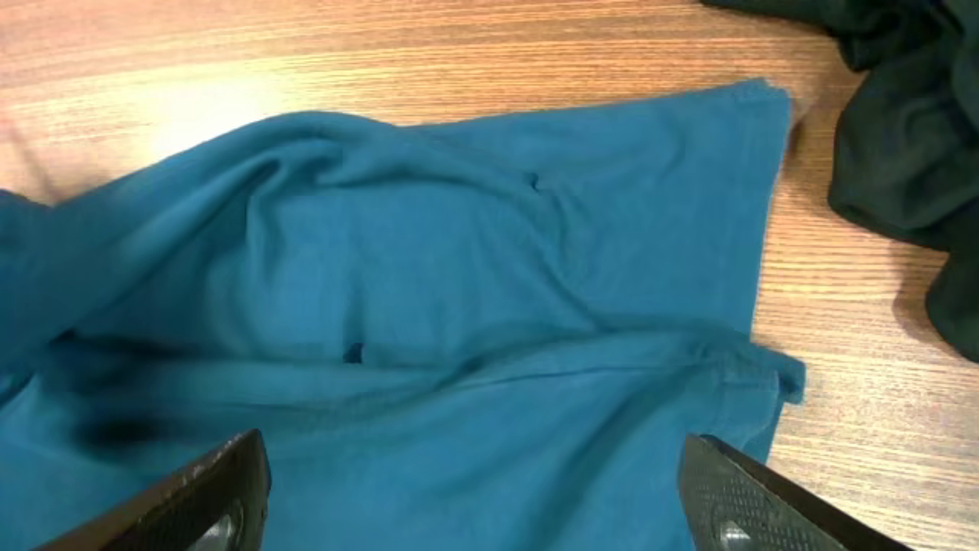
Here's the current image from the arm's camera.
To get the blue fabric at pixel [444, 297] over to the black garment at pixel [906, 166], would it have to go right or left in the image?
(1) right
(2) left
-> 1
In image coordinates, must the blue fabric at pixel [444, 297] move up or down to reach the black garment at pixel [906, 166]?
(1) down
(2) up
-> 2
